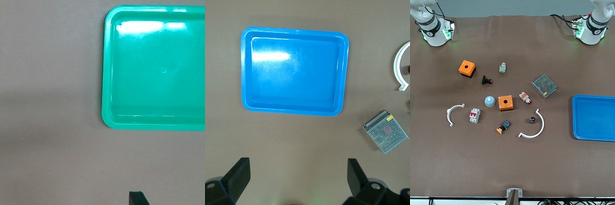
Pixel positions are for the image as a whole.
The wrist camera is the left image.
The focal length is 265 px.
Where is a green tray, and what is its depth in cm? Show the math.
Pixel: (184, 66)
Edge pixels: (182, 130), (185, 6)
Apparent size = √((185 - 182)² + (130 - 6)²) = 124 px
Physical size ≈ 26.5 cm
Distance from the camera = focal length · physical size / apparent size = 265 · 26.5 / 124 = 56.6 cm
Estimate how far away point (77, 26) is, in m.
0.574
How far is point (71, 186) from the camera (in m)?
0.646
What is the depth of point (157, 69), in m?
0.586
